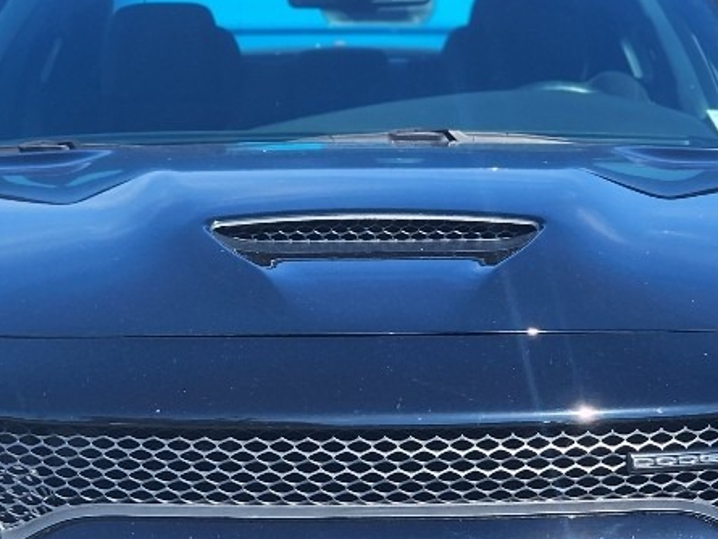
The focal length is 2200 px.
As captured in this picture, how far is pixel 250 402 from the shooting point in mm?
2804

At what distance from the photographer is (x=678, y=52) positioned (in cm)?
438

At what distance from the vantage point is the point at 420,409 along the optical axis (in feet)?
9.17

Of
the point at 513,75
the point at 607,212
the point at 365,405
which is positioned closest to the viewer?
the point at 365,405

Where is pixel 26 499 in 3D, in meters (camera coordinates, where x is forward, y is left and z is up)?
(2.84, 0.43, -0.30)

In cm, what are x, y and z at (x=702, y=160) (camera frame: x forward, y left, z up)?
(380, -59, 19)

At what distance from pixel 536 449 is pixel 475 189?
0.68m

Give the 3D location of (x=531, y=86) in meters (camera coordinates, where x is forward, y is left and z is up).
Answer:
(4.24, -0.33, 0.35)

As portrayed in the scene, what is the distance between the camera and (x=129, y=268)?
3078mm

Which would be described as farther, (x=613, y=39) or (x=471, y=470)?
(x=613, y=39)

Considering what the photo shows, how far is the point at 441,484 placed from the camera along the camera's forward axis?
2.79 m

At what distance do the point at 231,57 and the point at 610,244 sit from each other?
1.33 metres

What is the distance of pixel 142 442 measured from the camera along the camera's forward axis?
9.26 feet

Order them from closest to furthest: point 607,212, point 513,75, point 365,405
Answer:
1. point 365,405
2. point 607,212
3. point 513,75

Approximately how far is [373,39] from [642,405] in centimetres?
223

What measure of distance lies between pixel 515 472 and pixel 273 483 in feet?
1.01

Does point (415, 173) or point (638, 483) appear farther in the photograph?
point (415, 173)

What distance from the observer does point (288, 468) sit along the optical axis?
2.80 metres

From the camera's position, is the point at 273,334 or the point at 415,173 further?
the point at 415,173

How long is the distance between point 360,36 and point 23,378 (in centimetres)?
219

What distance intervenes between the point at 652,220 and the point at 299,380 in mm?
712

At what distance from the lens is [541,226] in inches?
126

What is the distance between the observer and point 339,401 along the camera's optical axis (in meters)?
2.80
